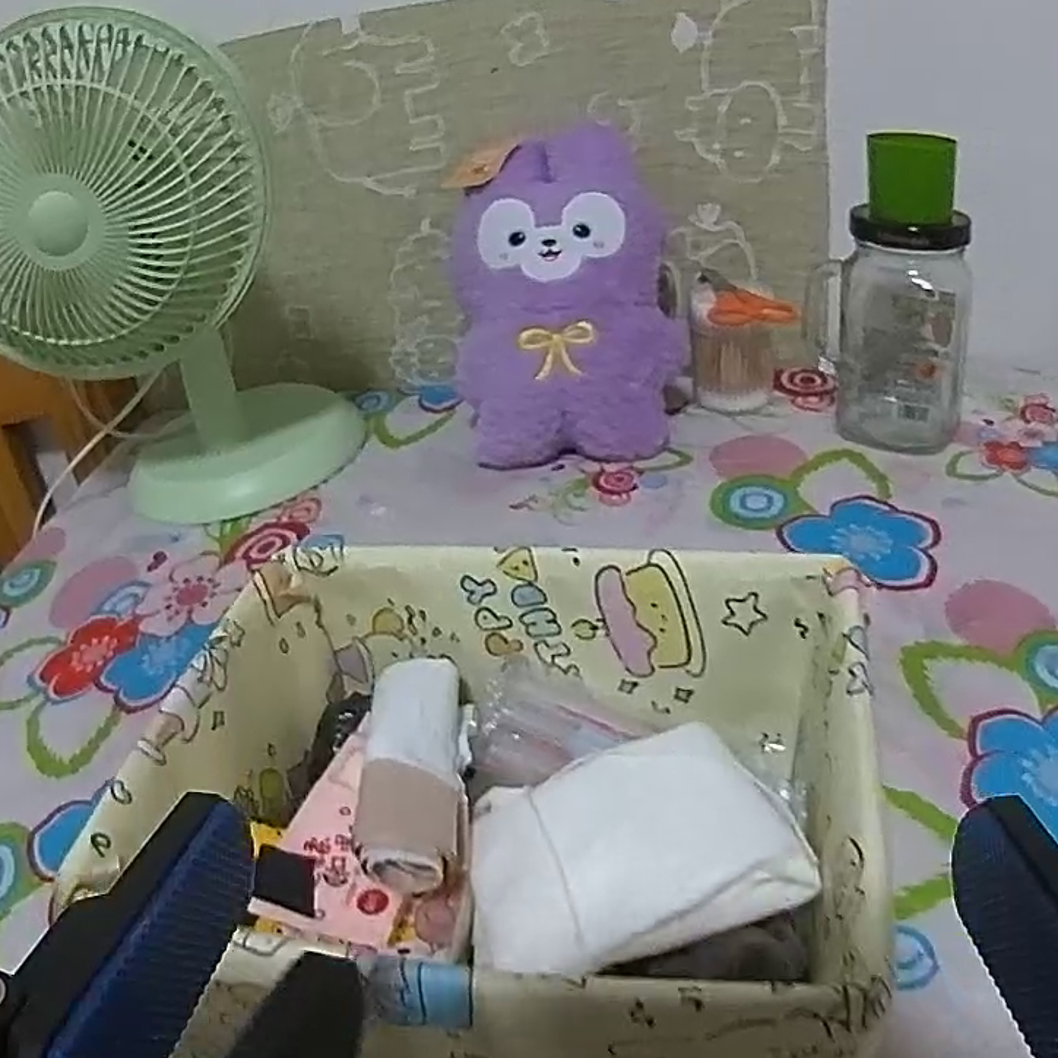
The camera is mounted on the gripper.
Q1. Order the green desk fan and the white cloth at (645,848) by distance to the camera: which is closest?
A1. white cloth

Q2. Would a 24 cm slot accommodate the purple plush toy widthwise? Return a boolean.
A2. true

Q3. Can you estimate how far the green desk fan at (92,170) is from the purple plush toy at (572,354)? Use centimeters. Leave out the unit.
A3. 28.6

